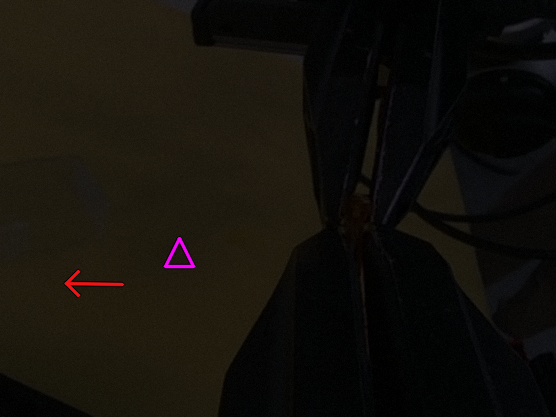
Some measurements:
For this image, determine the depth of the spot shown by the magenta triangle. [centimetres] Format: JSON {"estimate_cm": 30}
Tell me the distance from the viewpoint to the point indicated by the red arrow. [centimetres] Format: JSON {"estimate_cm": 26}
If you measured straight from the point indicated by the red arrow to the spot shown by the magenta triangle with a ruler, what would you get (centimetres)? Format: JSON {"estimate_cm": 6}
